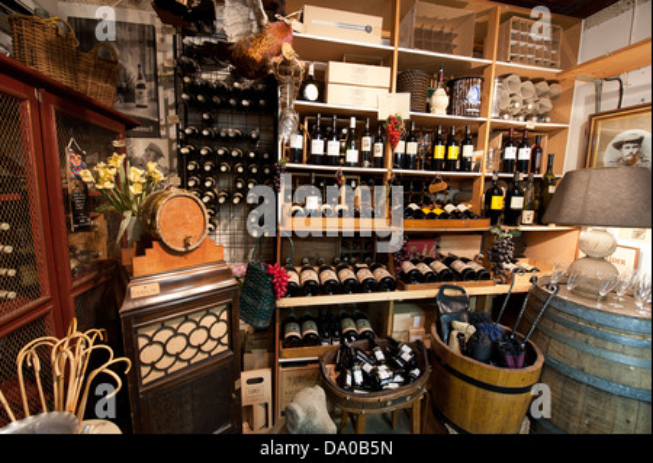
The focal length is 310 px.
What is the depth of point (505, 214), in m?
1.90
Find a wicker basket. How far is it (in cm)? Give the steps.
Location: (45, 47)
Endpoints: (12, 15), (76, 74)
Span in the image = √((76 - 12)² + (74 - 15)²) = 87 px
Real span ≈ 36.4 cm
Distance = focal length × real span / span in the image = 310 × 36.4 / 87 = 129.7 cm
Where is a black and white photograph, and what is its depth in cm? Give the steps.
Location: (131, 71)
Endpoints: (96, 19), (158, 137)
Span in the image = √((158 - 96)² + (137 - 19)²) = 133 px
Real span ≈ 83.4 cm
Distance = focal length × real span / span in the image = 310 × 83.4 / 133 = 194.4 cm
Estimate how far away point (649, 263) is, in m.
0.64
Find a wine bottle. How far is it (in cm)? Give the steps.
Location: (547, 186)
Endpoints: (541, 216), (552, 153)
Span in the image = √((552 - 541)² + (216 - 153)²) = 64 px
Real span ≈ 37.1 cm
Distance = focal length × real span / span in the image = 310 × 37.1 / 64 = 179.7 cm
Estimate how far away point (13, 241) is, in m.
1.14
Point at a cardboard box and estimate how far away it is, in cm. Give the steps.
Location: (343, 25)
Endpoints: (304, 18), (380, 32)
Span in the image = √((380 - 304)² + (32 - 18)²) = 77 px
Real span ≈ 40.8 cm
Distance = focal length × real span / span in the image = 310 × 40.8 / 77 = 164.3 cm
